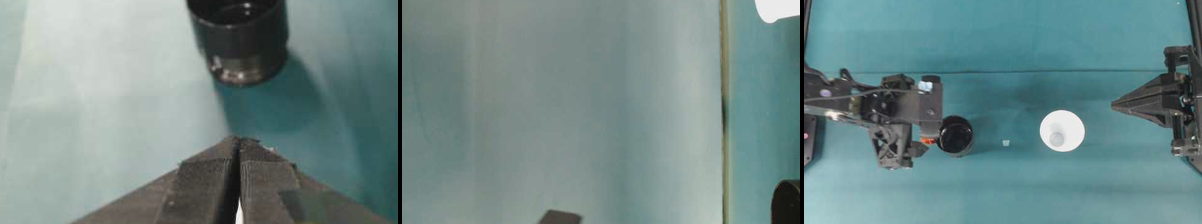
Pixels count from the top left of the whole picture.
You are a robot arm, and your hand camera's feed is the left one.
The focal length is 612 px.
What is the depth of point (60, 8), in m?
0.543
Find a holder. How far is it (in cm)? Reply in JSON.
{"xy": [237, 14], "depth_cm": 48.3}
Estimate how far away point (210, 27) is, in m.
0.399
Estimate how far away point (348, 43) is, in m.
0.478
